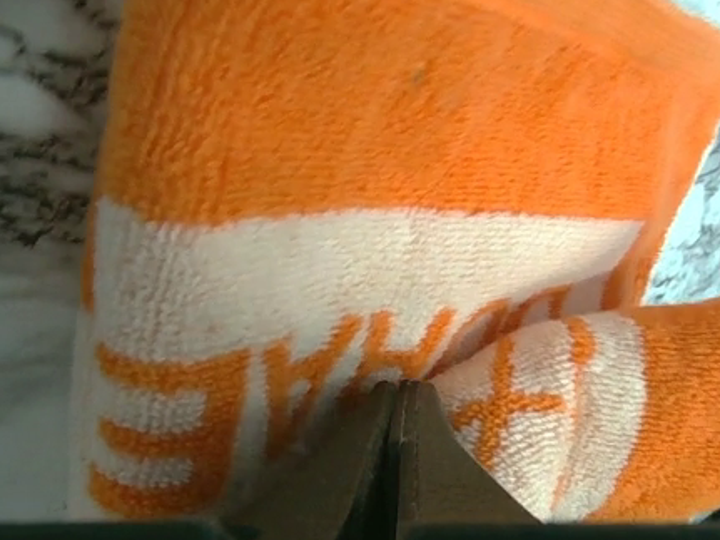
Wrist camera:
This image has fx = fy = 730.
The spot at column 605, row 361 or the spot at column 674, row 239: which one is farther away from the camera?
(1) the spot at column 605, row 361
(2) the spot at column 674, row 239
(2)
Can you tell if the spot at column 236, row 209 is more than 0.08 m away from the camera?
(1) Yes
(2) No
(1)
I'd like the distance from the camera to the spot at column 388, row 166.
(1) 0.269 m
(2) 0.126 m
(2)
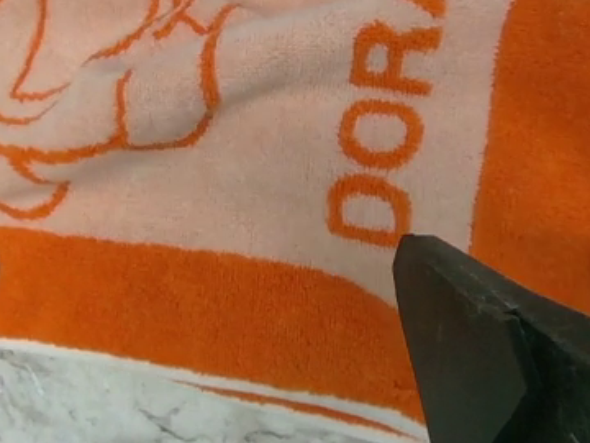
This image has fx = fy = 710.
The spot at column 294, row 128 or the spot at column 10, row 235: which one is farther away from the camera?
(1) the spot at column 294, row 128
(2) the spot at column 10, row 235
(2)
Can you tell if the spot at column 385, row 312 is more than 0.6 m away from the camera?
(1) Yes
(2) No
(2)
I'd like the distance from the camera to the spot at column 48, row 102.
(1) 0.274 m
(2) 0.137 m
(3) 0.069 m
(1)
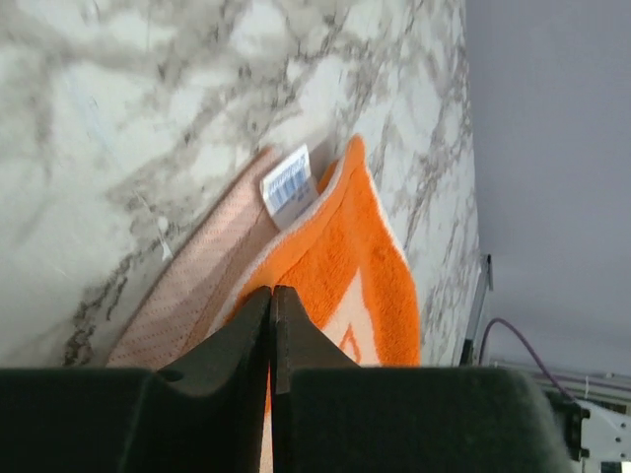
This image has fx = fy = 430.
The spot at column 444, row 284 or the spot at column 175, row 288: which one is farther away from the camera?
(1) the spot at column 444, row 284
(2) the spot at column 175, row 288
(1)
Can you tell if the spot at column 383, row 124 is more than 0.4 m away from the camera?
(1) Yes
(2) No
(2)
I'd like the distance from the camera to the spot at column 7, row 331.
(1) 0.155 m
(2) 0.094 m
(2)
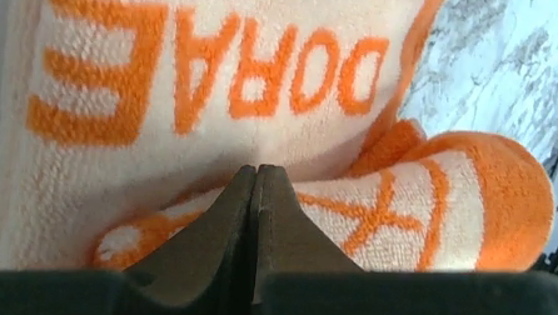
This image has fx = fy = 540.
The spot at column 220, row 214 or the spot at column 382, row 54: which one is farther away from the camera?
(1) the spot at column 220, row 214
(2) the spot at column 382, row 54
(2)
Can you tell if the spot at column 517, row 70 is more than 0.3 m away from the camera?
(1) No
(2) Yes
(2)
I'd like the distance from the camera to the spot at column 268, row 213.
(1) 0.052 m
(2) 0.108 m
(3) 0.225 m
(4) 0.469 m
(2)
